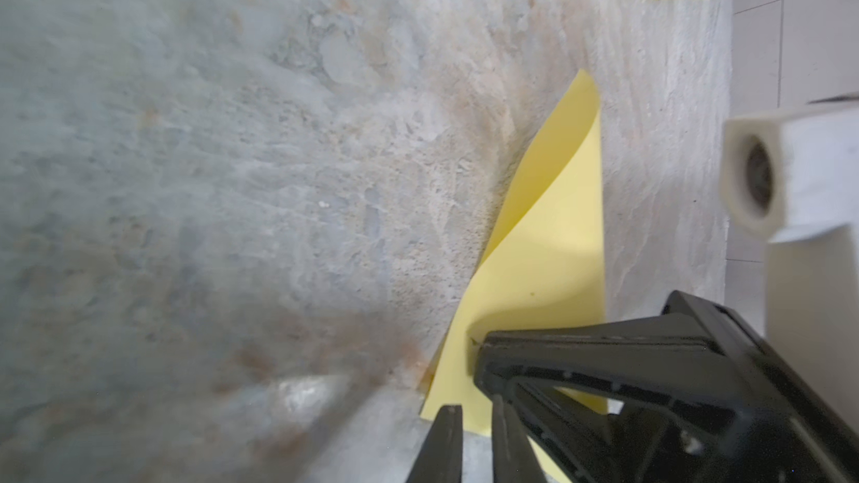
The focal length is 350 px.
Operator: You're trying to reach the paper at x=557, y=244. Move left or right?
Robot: right
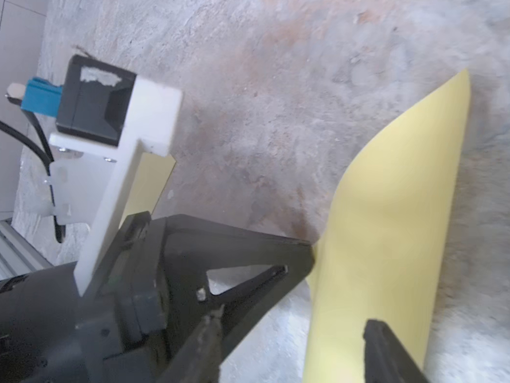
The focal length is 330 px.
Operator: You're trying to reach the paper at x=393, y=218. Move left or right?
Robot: right
